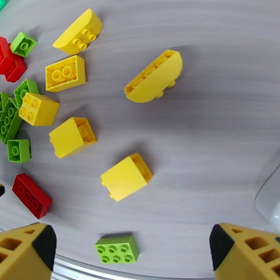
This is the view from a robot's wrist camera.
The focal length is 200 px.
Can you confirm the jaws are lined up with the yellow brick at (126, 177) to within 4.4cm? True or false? True
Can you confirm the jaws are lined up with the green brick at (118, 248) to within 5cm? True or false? False
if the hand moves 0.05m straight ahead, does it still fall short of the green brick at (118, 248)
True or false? True
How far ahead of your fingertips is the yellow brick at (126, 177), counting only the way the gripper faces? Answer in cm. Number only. 9.0
